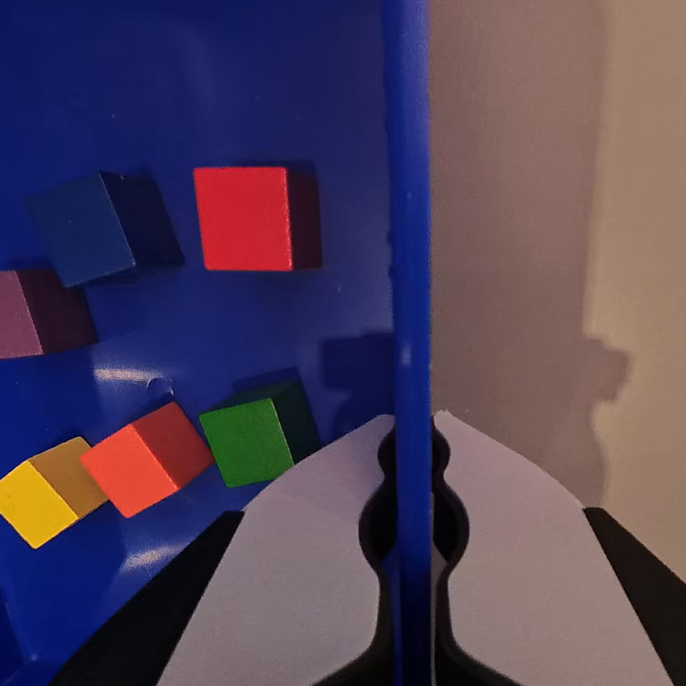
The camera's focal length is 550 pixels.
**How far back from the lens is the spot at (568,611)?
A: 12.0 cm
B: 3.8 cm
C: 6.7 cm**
C

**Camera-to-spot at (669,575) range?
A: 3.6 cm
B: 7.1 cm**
B

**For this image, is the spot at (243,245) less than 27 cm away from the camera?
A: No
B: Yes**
B

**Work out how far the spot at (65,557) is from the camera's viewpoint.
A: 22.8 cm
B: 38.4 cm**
A

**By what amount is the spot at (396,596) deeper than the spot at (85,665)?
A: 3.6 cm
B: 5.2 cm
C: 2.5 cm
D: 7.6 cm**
D

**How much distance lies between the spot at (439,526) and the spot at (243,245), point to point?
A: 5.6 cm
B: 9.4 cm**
B

